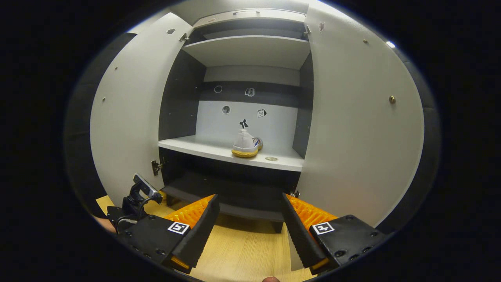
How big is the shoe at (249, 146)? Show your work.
Real size ≈ 6.6 cm
Opposite edges: (235, 140), (258, 150)
Apparent size = sqrt((258 - 235)^2 + (150 - 140)^2) = 25 px
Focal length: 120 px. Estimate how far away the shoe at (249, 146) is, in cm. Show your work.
Depth = focal length * real size / apparent size = 120 * 6.6 / 25 = 31.7 cm
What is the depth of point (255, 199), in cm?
39.9
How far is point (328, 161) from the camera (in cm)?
17.9
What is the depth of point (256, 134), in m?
0.555
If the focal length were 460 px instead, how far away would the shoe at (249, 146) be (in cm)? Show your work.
Depth = focal length * real size / apparent size = 460 * 6.6 / 25 = 121.4 cm
